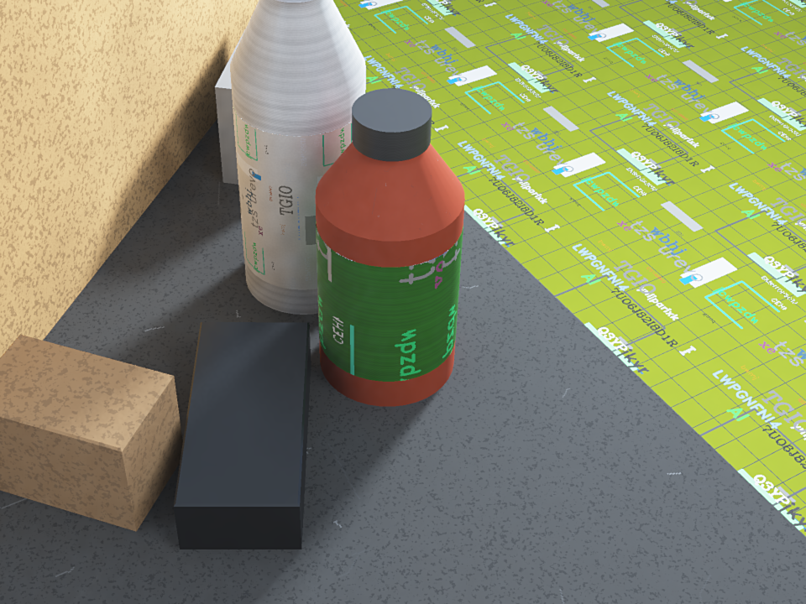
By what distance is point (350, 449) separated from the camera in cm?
52.5

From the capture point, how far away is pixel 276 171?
0.53 meters

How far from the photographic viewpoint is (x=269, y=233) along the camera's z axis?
22.00 inches

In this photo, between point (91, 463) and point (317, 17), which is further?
point (317, 17)

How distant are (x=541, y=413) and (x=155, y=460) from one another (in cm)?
16.2

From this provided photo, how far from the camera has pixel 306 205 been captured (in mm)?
545

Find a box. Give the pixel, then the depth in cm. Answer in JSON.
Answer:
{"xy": [86, 431], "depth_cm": 46.6}

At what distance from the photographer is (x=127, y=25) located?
580 mm

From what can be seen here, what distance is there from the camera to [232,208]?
0.64 metres

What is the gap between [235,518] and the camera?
1.550ft

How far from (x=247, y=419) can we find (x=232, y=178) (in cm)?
19.3

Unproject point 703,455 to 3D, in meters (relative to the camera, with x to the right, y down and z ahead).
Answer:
(0.123, 0.063, 0.527)

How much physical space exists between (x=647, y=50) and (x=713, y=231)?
0.46 m

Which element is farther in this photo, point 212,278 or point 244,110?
point 212,278

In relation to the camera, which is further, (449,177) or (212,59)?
(212,59)

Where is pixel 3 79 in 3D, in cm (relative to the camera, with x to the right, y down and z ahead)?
(-15.3, -8.5, 49.3)

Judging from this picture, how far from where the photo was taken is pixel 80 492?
0.49 meters

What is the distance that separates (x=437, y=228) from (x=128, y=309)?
171 millimetres
